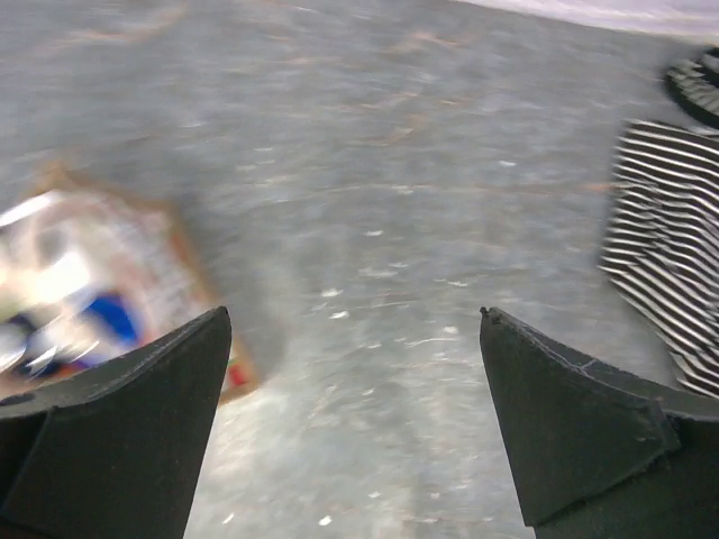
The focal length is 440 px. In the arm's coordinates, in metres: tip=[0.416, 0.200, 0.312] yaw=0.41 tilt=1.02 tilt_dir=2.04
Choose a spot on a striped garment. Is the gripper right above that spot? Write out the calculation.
Striped garment: pixel (660, 249)
Where the gripper would land: (384, 326)
Offset right in the image ~ 0.252 m
Offset up in the image ~ 0.067 m
Image right, in the arm's axes = (cos(yaw), sin(yaw)) = (cos(0.41), sin(0.41)) = (0.917, 0.399)
Image up, in the arm's axes = (-sin(yaw), cos(yaw)) = (-0.399, 0.917)
Move = offset right * image right + offset up * image up = 0.252 * (0.917, 0.399) + 0.067 * (-0.399, 0.917) = (0.204, 0.162) m
New position = tip + move = (0.416, 0.200) + (0.204, 0.162) = (0.620, 0.362) m
Length of the move = sqrt(0.204**2 + 0.162**2) = 0.260 m
Lined up (within 0.02 m)? 0.260 >= 0.02, so no
